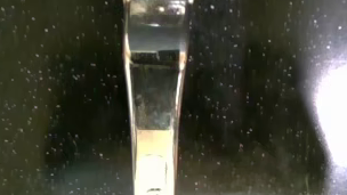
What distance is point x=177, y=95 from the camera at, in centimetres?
9.5

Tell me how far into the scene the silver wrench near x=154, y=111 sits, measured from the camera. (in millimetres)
95

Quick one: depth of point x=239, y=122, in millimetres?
106

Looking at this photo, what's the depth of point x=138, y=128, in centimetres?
9.7

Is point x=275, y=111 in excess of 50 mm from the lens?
Yes.

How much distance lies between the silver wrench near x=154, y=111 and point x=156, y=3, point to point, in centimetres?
2.7

